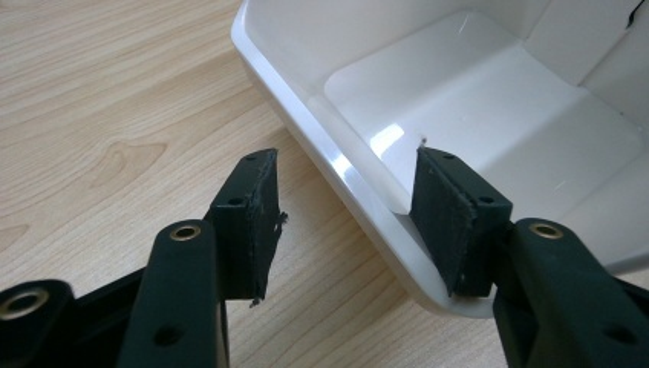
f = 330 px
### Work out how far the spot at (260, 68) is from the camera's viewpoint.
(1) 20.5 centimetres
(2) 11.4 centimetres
2

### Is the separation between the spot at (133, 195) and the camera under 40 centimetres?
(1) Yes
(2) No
1

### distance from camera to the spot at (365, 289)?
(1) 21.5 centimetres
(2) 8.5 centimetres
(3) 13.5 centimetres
3

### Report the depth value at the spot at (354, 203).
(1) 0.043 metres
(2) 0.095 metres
2

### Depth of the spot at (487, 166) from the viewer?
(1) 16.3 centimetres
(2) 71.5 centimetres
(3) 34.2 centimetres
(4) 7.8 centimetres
1

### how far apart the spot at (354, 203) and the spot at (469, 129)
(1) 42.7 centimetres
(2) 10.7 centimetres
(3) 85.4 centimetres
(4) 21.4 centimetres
2

